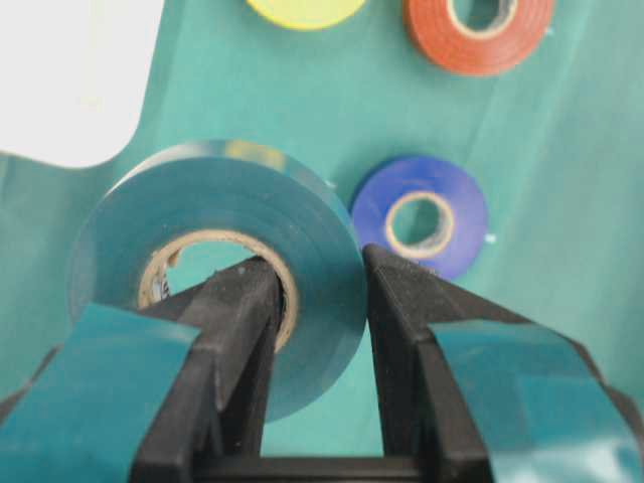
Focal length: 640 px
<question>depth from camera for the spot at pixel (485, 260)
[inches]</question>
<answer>14.9 in</answer>
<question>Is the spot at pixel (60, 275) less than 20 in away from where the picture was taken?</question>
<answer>yes</answer>
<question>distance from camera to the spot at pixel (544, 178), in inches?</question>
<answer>14.5 in</answer>
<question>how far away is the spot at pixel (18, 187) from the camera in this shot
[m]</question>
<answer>0.346 m</answer>
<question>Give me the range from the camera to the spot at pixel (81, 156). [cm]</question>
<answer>31.1 cm</answer>
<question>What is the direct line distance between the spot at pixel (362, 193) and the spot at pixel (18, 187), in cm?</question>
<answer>18.6 cm</answer>
